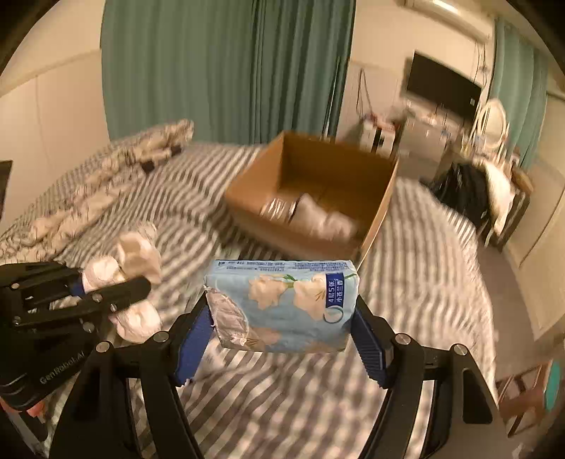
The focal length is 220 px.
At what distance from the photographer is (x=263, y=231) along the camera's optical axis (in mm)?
324

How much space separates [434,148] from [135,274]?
1.948m

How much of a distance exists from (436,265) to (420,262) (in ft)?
0.096

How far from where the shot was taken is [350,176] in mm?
383

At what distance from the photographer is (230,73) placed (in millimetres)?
1429

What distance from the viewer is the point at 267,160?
0.381m

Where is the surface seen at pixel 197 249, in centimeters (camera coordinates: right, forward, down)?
(-13.4, 32.9, 2.0)

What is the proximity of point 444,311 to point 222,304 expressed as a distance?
0.277 m

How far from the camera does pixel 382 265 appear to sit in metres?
0.315

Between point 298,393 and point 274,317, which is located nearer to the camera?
point 274,317

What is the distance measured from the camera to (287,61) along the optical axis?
5.246 ft

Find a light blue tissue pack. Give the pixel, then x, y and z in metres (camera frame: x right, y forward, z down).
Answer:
(286, 303), at (0.002, 0.096, 0.030)

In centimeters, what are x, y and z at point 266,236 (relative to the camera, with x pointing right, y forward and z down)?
(-2.4, 33.2, -0.1)

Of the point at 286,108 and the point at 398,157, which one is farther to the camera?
the point at 286,108

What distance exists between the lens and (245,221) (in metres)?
0.338

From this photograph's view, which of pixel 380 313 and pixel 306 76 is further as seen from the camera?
pixel 306 76

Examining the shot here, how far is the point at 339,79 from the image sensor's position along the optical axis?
1592 mm

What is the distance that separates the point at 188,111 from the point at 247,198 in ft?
4.104
